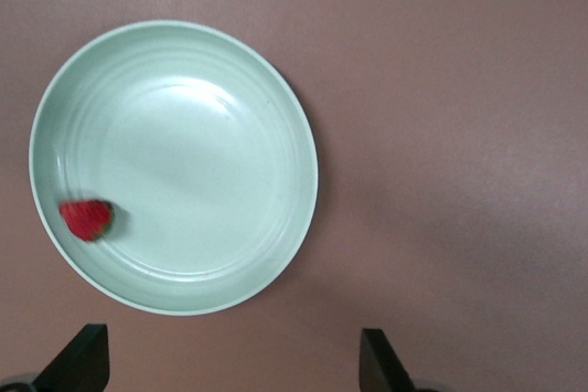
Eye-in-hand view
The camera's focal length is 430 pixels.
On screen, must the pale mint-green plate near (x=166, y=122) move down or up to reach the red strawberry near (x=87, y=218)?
Down
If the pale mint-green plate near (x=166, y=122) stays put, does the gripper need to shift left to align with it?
Yes
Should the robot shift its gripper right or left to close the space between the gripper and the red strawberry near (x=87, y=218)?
Left
